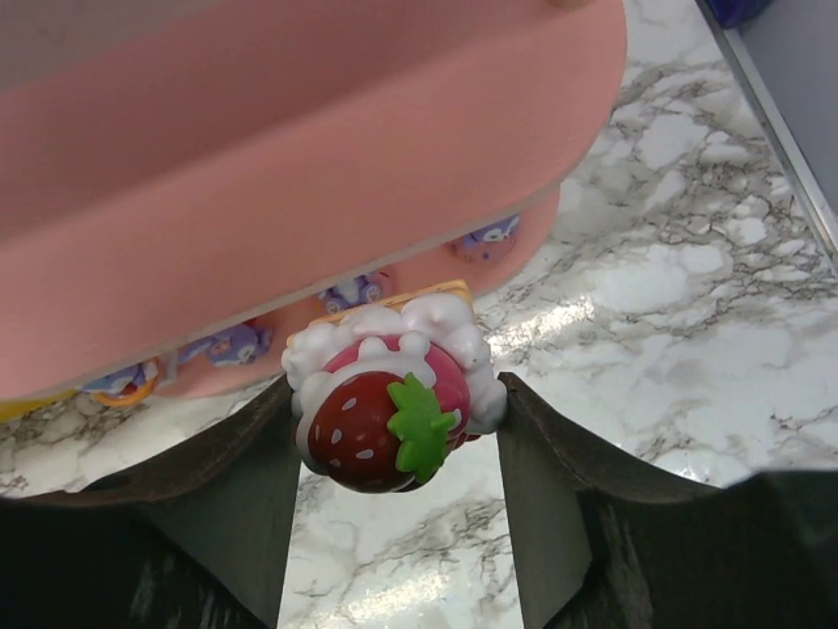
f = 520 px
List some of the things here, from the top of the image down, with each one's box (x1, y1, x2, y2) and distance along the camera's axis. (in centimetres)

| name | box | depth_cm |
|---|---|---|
| pink tiered shelf | [0, 0, 626, 400] | 24.0 |
| small purple figurine | [450, 215, 520, 263] | 36.0 |
| small purple figurine | [317, 273, 384, 314] | 36.5 |
| small purple figurine | [178, 324, 272, 367] | 34.6 |

